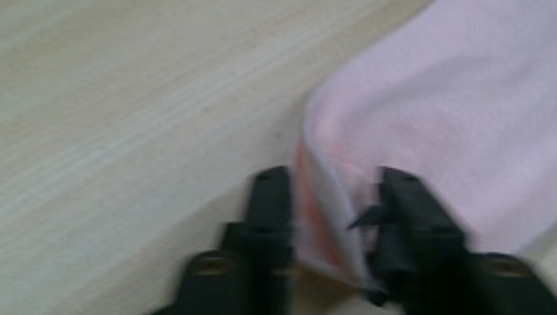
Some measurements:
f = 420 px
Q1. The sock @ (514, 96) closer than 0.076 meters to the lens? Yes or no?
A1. no

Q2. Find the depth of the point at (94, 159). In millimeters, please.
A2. Approximately 137 millimeters.

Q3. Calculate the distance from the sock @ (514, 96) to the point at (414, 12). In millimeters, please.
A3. I'd say 54 millimeters.

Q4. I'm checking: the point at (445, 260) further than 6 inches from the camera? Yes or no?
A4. no

